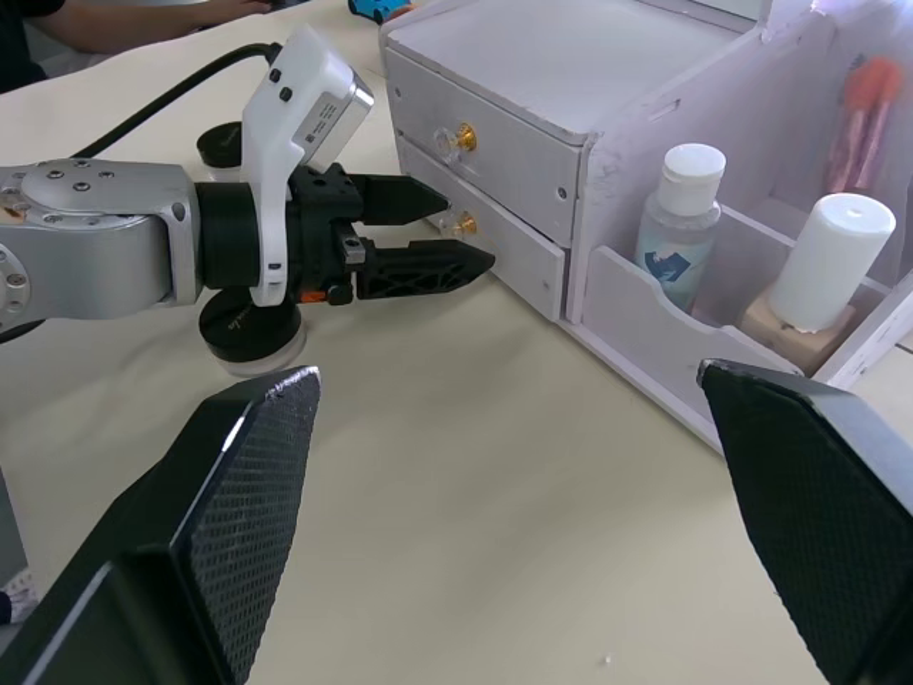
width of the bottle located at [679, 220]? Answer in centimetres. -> Around 3.1 centimetres.
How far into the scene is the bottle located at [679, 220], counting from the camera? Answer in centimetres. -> Around 22.1 centimetres.
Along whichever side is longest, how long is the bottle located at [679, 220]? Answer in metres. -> Around 0.061 metres.
